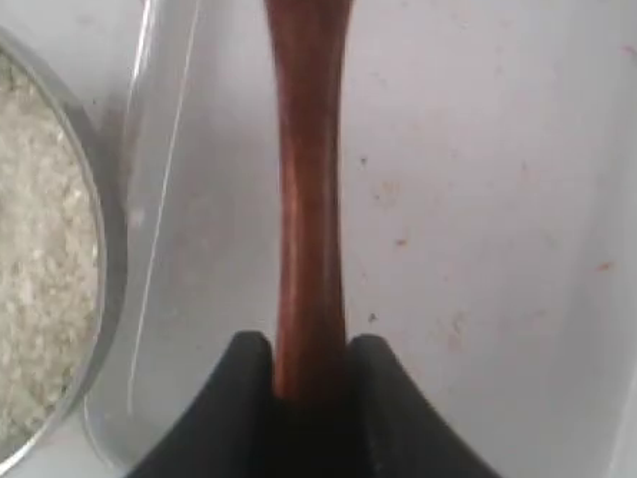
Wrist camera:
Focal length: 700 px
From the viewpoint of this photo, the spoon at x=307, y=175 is 99 mm away.
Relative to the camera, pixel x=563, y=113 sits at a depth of 242 mm.
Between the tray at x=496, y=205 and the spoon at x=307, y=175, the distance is 158 mm.
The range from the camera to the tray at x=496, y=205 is 244 mm.
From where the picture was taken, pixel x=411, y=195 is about 246 mm away.
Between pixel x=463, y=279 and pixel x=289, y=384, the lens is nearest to pixel x=289, y=384.
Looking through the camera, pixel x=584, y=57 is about 241 mm away.
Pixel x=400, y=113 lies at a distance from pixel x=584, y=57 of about 64 mm.
